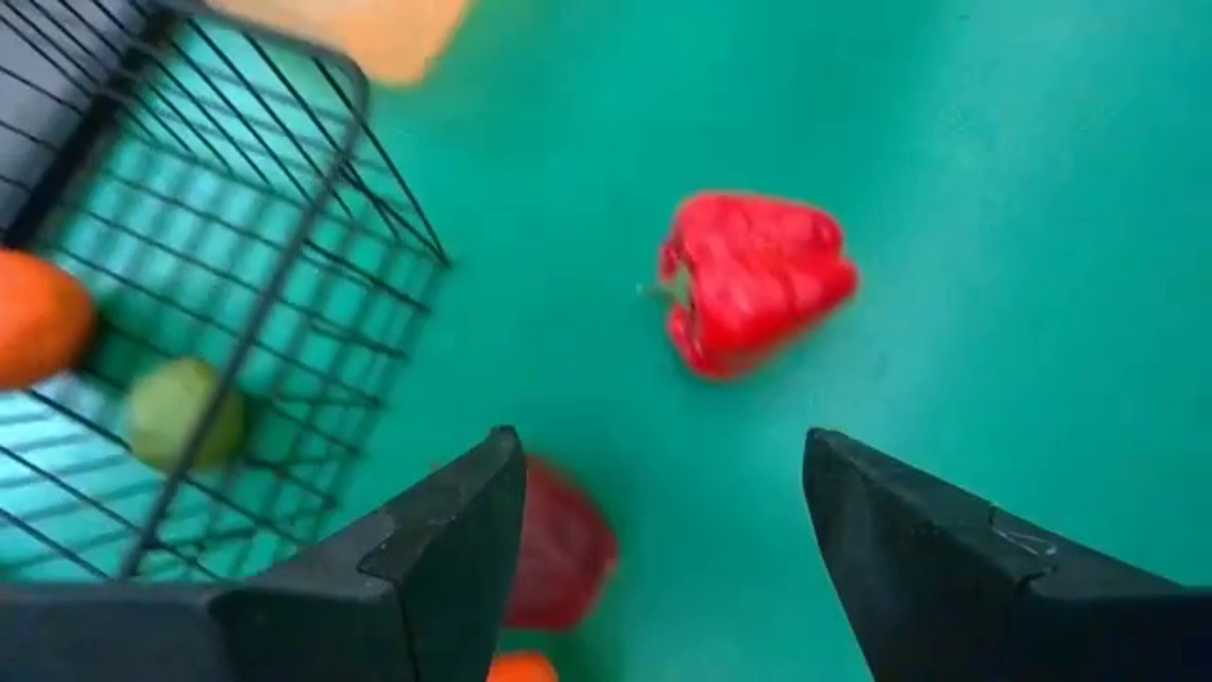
Starting at the red toy pepper seen at <760, 275> in the picture, which direction, right or left, leads horizontally to the orange fruit seen at <48, 311>?
left
If you number the objects in this photo along a horizontal line so that the orange fruit seen at <48, 311> gets a larger number than the red toy pepper seen at <760, 275>, do you start counting from the left or right?
right
